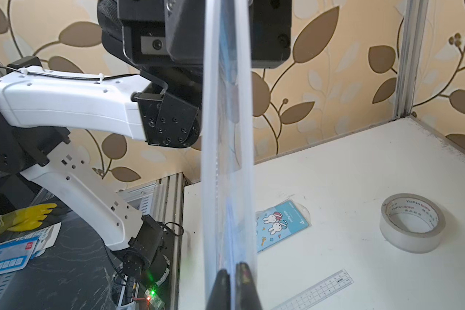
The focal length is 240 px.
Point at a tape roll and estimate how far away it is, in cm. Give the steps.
Position in the image: (413, 223)
Opposite edges: (402, 249), (420, 196)
Apparent span = √((420 − 402)² + (249 − 196)²) = 56 px
Physical span ≈ 10.3 cm
Depth = focal length × physical span / apparent span = 240 × 10.3 / 56 = 44.1 cm
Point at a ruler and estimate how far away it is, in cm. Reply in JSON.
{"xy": [338, 280], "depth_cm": 44.0}
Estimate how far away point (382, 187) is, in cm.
56.6
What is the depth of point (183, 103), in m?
0.246
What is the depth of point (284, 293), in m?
0.449
